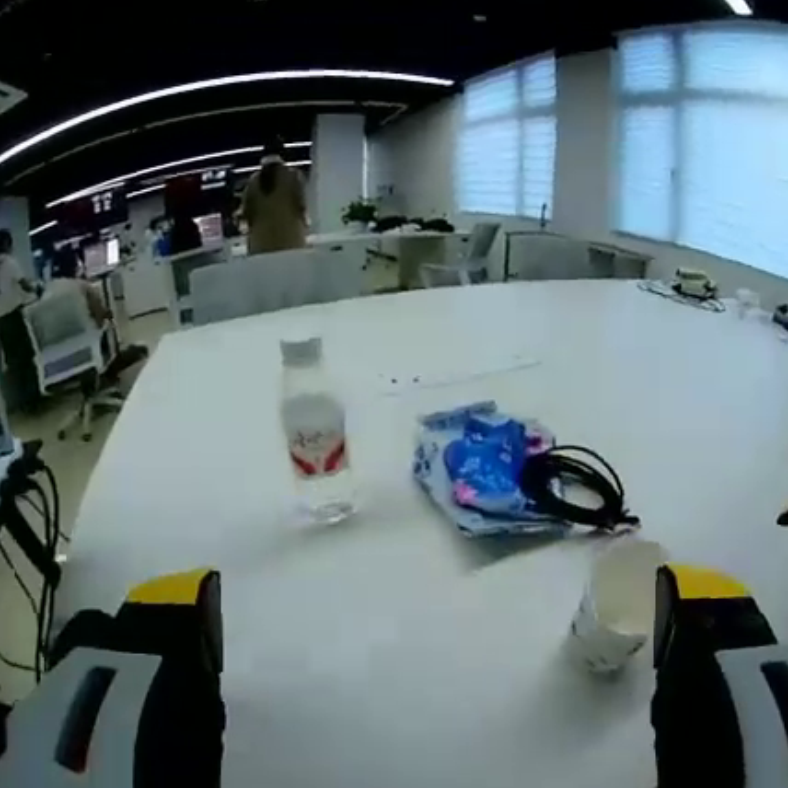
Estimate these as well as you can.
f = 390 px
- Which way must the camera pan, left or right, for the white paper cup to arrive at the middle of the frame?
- Right
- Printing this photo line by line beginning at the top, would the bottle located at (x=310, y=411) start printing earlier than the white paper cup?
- Yes
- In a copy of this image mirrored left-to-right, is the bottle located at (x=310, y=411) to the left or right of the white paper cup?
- Right
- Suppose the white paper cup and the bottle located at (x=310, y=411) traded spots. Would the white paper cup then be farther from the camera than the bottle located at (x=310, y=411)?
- Yes
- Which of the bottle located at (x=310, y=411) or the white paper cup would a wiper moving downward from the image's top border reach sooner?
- The bottle
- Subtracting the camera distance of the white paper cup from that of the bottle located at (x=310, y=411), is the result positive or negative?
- Positive
